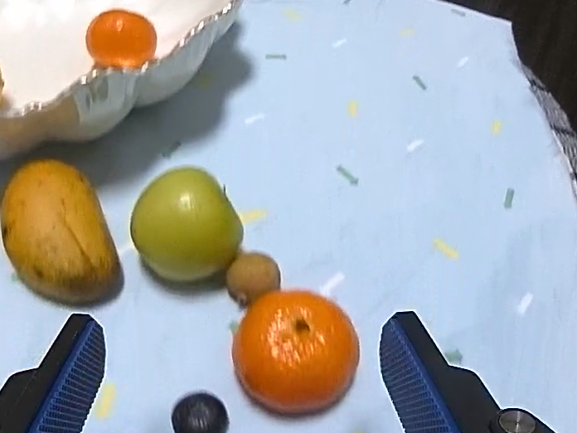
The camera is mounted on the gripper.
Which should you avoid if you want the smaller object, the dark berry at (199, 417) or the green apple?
the green apple
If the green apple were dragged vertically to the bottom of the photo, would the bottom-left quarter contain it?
yes
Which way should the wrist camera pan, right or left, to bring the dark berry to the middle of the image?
left
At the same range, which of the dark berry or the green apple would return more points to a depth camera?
the green apple
